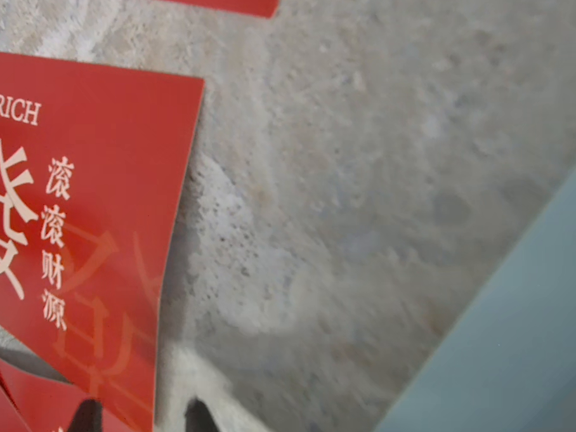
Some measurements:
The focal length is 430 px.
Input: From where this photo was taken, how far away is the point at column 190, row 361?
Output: It's roughly 111 millimeters from the lens.
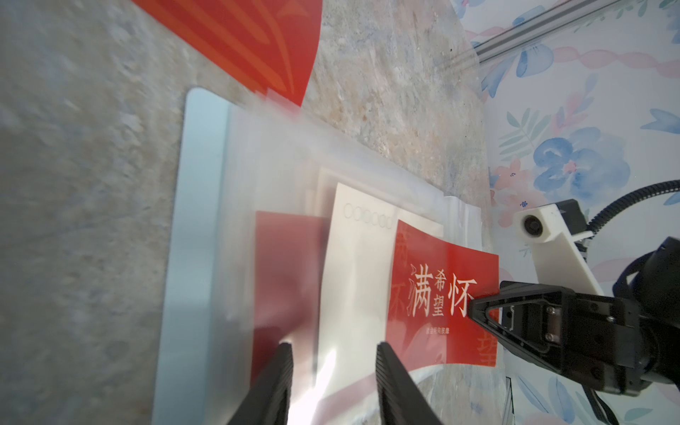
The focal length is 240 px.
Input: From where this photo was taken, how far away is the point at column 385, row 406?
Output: It's roughly 80 millimeters from the lens.
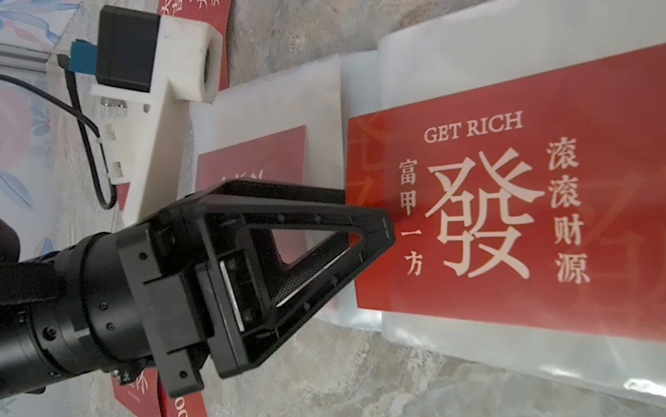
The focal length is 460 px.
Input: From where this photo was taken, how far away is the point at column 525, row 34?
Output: It's roughly 186 millimeters from the lens.
